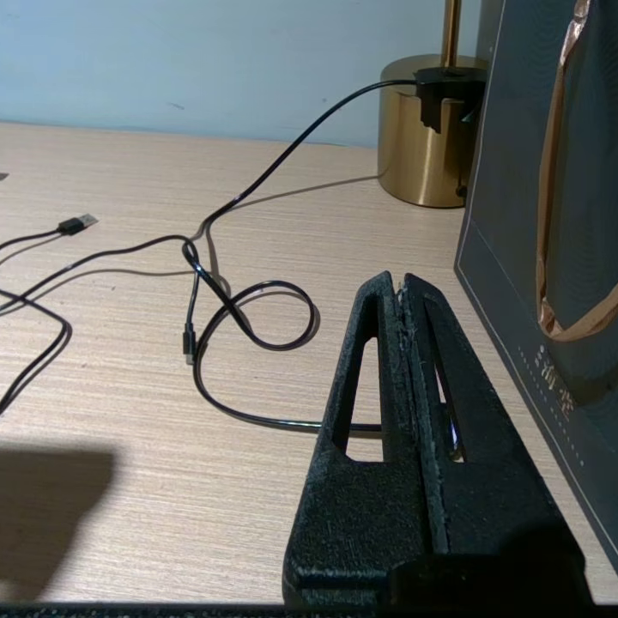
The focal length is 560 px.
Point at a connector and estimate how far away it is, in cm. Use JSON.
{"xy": [190, 333], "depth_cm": 39.9}
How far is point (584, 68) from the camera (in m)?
0.25
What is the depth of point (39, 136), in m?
0.65
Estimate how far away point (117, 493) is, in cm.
31.7
